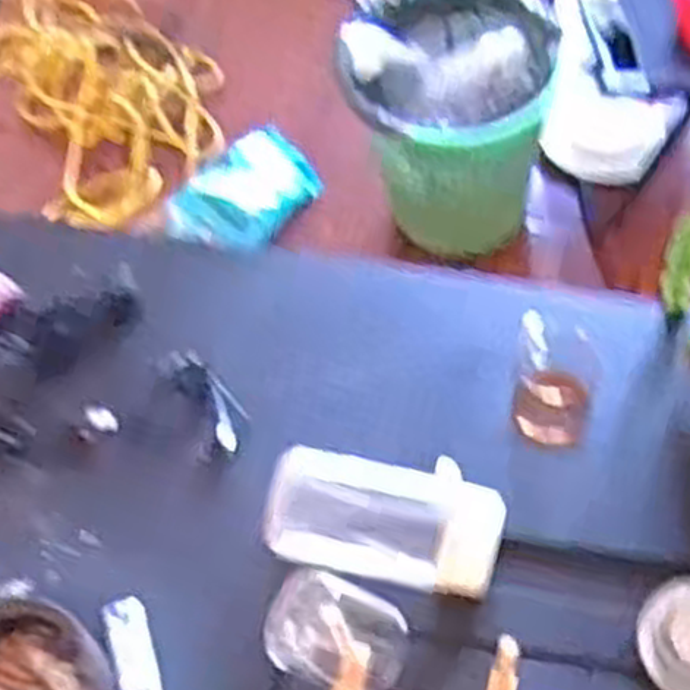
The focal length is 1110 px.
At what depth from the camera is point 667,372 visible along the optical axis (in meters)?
0.794

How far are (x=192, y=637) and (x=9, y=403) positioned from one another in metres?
0.238

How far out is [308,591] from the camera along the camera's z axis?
67.3cm

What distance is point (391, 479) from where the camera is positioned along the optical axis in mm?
704

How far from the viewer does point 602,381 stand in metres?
0.792

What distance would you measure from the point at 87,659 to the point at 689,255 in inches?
19.48

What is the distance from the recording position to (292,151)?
5.308 feet

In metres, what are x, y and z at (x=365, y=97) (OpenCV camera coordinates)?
(0.029, -0.292, 1.388)

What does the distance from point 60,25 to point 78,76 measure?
170 mm

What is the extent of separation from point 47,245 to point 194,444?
215 millimetres

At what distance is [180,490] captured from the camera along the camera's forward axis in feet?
2.633

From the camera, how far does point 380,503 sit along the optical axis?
2.320ft

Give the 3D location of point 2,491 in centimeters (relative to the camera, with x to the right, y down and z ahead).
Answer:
(-24.1, 10.6, 81.9)

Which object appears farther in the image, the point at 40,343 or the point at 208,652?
the point at 40,343

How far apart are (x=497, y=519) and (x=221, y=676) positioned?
0.206 metres

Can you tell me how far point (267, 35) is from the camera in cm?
191.2

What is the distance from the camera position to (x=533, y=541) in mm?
748

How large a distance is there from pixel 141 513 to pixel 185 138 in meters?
0.970

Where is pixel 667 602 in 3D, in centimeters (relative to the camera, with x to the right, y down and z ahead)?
(20.8, 16.6, 68.7)
